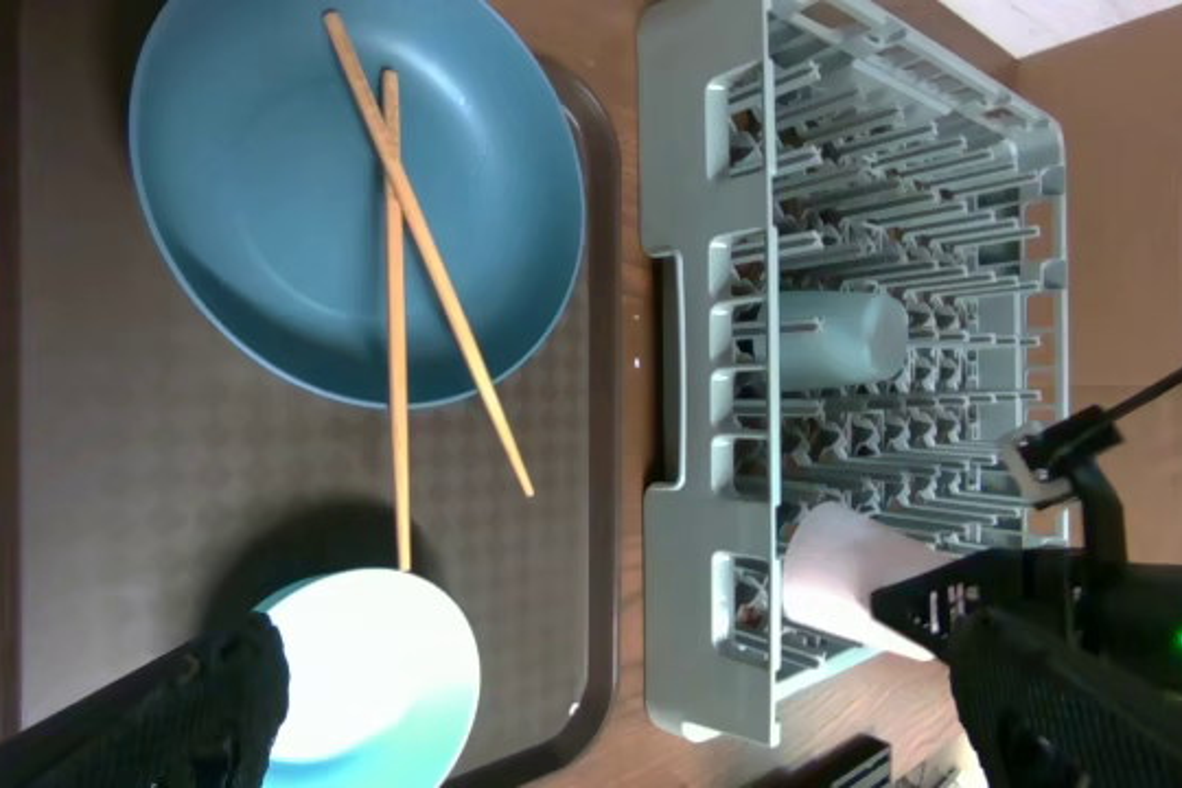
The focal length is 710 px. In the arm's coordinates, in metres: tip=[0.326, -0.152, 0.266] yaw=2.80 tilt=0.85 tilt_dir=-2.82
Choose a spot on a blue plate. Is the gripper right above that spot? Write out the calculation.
Blue plate: pixel (255, 163)
Where the gripper would land: (183, 482)
Error right in the image ≈ 0.024 m
Error up in the image ≈ 0.140 m
Image right, in the arm's axes = (cos(yaw), sin(yaw)) = (cos(2.80), sin(2.80)) = (-0.942, 0.335)
Image up, in the arm's axes = (-sin(yaw), cos(yaw)) = (-0.335, -0.942)
Move = error right × image right + error up × image up = 0.024 × (-0.942, 0.335) + 0.140 × (-0.335, -0.942) = (-0.070, -0.124) m
New position = tip + move = (0.326, -0.152) + (-0.070, -0.124) = (0.256, -0.276) m
Distance to move = √((-0.070)² + (-0.124)²) = 0.142 m
Lined up (within 0.02 m)? 0.142 ≥ 0.02, so no
